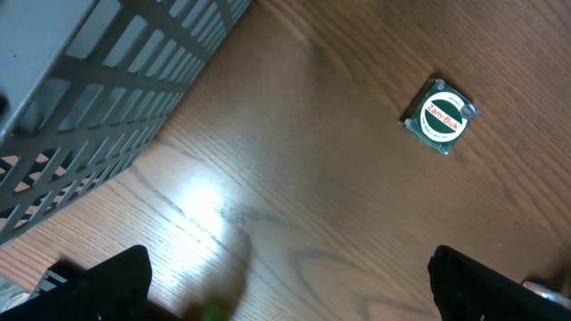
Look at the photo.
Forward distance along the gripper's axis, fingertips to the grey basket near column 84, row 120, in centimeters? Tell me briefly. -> 7 centimetres ahead.
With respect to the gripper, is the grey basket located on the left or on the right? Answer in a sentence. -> I'm going with left.
